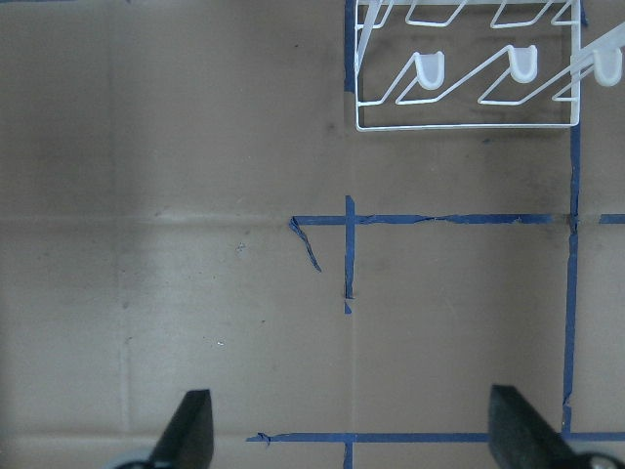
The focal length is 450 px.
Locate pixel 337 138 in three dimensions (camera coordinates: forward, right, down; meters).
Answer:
(0.479, 0.021, -0.099)

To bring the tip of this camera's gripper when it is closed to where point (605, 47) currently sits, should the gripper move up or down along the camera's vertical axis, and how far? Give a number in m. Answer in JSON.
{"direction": "up", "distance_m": 0.191}

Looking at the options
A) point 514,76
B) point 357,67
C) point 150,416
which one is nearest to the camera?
point 514,76

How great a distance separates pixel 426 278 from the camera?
48.7cm

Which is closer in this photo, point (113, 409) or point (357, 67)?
point (357, 67)

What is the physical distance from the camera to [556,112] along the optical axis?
18.64 inches

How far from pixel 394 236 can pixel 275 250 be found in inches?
5.03

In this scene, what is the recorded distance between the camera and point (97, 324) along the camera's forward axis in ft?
1.624

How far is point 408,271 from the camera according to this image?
486 millimetres

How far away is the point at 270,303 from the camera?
49.1 cm

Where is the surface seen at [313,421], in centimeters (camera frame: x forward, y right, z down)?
(49.8, -0.4, 20.9)

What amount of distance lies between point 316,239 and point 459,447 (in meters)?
0.278

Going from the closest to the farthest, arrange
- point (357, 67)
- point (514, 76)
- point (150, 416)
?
point (514, 76) → point (357, 67) → point (150, 416)

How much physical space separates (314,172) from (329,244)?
7.9cm

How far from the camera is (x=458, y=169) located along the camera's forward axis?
47.9 centimetres

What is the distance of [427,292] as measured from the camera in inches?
19.19

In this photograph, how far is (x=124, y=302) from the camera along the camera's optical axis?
1.617 feet

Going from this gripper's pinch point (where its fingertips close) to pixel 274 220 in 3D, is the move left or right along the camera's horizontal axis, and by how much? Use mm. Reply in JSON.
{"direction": "left", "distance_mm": 57}

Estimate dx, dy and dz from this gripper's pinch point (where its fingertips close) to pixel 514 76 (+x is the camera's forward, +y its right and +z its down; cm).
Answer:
(16.4, 13.0, -17.1)

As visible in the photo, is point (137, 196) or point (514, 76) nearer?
point (514, 76)

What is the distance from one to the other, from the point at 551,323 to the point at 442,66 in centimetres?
32.0

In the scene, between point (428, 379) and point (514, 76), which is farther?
point (428, 379)

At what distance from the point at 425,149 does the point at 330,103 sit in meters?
0.111

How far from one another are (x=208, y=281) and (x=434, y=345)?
255mm

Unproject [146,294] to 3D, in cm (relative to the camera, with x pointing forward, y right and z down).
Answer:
(49.2, -18.6, 6.8)

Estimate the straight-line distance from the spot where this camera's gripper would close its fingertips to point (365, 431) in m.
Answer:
0.377

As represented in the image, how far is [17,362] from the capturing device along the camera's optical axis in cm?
49.9
